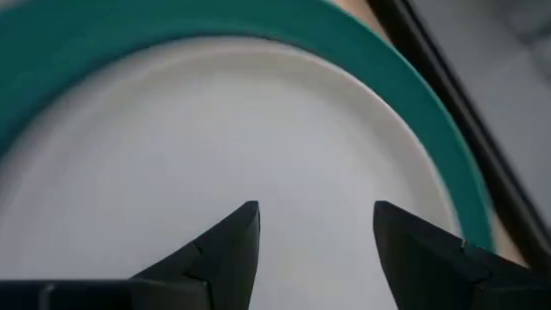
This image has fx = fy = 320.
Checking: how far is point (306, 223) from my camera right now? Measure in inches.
6.4 in.
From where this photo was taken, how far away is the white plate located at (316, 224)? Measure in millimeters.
164 mm.
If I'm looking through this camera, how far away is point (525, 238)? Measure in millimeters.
227 mm.
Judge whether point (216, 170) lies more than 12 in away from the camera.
Nope.
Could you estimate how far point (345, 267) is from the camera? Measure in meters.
0.163 m.
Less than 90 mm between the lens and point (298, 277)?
Nope.
